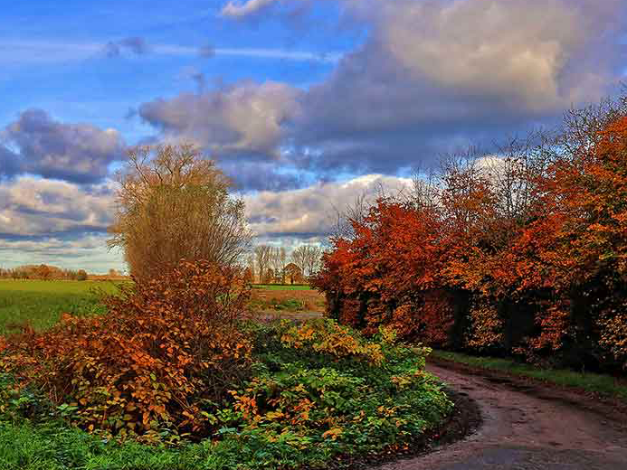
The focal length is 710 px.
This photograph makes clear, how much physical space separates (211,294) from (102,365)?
2609 millimetres

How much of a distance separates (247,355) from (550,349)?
42.6ft

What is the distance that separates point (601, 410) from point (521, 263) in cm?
730

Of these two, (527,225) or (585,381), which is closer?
(585,381)

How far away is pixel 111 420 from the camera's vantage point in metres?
9.73

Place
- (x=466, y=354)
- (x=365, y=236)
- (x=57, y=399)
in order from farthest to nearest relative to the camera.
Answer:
(x=365, y=236)
(x=466, y=354)
(x=57, y=399)

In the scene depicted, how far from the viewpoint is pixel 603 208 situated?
1843 cm

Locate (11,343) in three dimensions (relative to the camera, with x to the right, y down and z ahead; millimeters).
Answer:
(-5388, 1947, 12359)

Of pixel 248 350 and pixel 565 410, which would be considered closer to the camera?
pixel 248 350

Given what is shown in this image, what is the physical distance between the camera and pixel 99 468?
297 inches

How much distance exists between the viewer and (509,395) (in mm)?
16866

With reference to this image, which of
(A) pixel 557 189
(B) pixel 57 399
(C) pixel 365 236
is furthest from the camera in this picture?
(C) pixel 365 236

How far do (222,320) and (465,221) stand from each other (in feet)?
59.5

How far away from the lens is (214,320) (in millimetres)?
12239

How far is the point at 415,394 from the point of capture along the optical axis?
13447 mm

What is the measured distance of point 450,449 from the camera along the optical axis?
34.8 ft

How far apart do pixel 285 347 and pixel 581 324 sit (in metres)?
8.88

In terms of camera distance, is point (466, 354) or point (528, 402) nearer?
point (528, 402)

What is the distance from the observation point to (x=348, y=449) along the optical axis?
9757 millimetres

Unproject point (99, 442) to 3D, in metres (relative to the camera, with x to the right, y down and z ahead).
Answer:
(-2.63, 2.55, 8.58)

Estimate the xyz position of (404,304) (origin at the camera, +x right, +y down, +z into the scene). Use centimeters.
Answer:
(384, 294, 3031)

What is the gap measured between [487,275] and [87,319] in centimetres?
1595

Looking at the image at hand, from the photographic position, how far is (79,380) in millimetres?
10418
